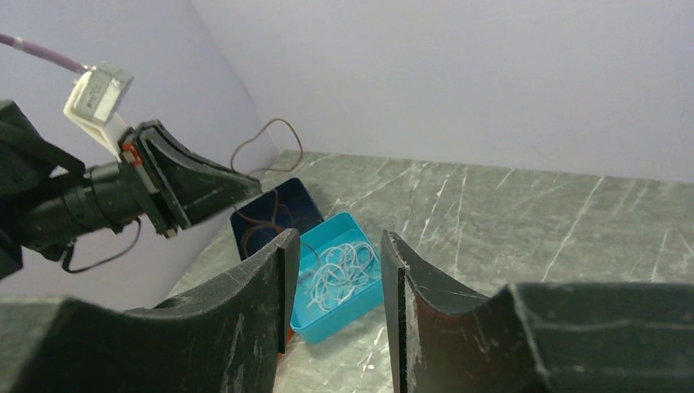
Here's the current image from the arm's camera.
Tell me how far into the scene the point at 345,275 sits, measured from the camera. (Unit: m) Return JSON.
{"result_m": 0.656}
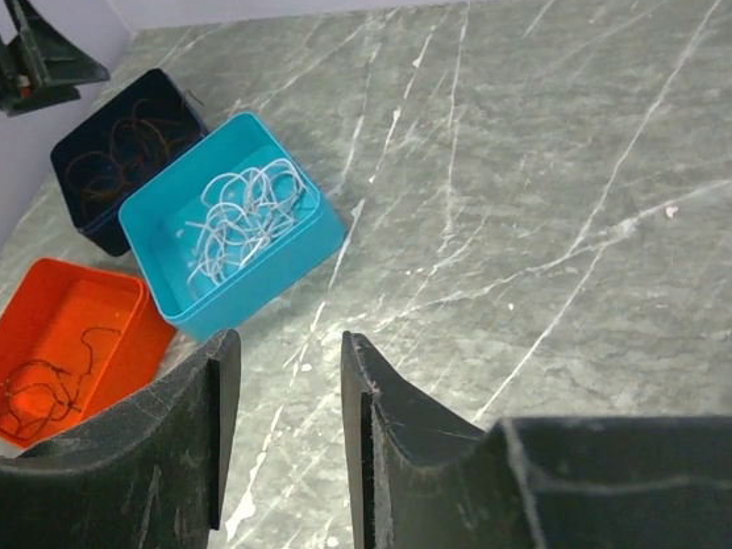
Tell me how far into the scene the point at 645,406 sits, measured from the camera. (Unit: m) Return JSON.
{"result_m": 0.401}
